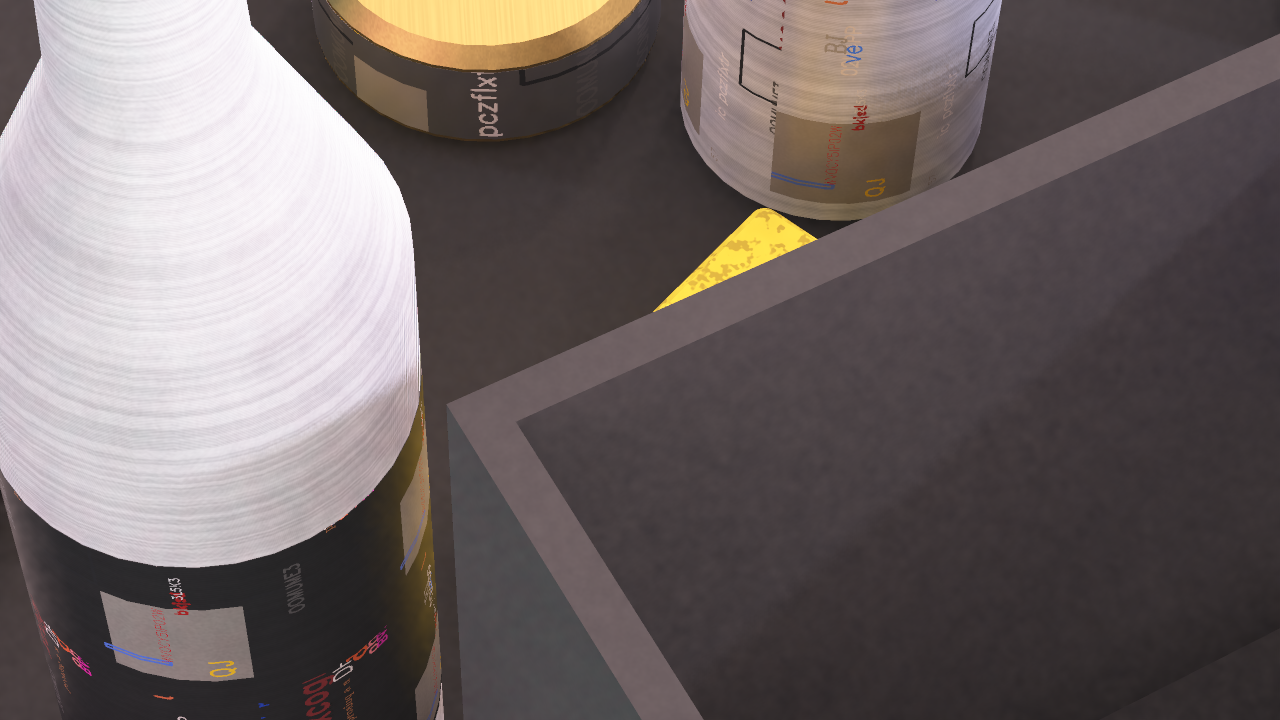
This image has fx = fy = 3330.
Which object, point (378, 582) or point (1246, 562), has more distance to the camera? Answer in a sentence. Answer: I'd go with point (1246, 562).
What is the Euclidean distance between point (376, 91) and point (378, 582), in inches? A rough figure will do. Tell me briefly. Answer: Looks like 9 inches.
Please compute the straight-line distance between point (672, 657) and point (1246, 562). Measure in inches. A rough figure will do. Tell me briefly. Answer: ~6 inches
